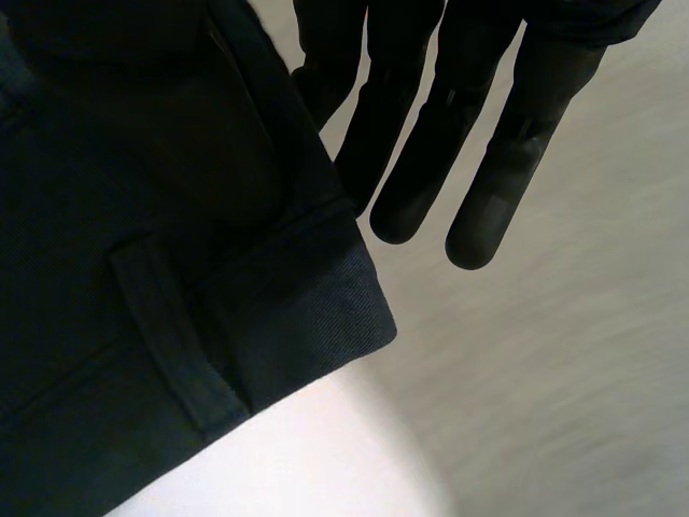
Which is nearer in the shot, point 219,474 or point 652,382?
point 219,474

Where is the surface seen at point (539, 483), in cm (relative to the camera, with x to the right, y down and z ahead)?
(28.8, 32.9, 60.7)

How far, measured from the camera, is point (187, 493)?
1.010 feet

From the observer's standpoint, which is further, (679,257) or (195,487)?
(679,257)

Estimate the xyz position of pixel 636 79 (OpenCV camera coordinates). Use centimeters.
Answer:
(36.6, -21.8, 51.9)

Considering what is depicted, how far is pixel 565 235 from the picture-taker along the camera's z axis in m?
0.559

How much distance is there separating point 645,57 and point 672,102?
65 mm

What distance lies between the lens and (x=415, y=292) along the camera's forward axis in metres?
0.611

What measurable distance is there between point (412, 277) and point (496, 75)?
0.291 metres

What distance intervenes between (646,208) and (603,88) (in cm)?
16.1

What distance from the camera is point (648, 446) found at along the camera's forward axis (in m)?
0.568

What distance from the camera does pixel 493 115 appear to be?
1.838 ft

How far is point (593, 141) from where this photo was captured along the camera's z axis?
1.765 feet

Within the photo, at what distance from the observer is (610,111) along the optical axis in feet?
1.738

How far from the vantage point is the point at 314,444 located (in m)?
0.478

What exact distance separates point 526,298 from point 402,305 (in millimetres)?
171
